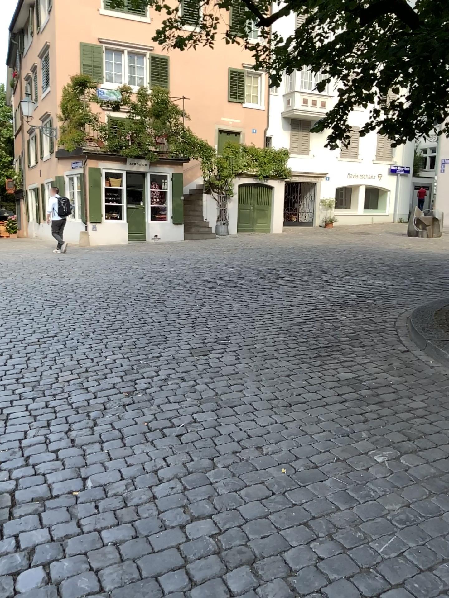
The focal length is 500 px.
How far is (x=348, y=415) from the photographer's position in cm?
335

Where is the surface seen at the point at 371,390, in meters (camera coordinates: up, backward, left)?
(-0.71, -3.81, -1.12)

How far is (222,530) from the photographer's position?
7.22 ft

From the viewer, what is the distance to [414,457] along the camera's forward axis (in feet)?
9.15

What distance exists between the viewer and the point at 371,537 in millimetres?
2146

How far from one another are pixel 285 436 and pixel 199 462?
1.96 ft

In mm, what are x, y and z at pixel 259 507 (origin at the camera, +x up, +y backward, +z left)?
(-996, -2357, -162)

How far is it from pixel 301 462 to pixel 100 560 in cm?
119

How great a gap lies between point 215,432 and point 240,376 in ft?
3.31

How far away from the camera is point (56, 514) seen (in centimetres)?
233

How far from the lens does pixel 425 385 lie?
391cm

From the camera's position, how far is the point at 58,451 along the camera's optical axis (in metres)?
2.91

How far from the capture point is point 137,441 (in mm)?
3012

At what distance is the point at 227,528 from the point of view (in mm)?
2213

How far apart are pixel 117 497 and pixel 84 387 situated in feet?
5.09

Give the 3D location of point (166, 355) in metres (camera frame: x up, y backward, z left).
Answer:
(-0.54, -4.61, 0.55)
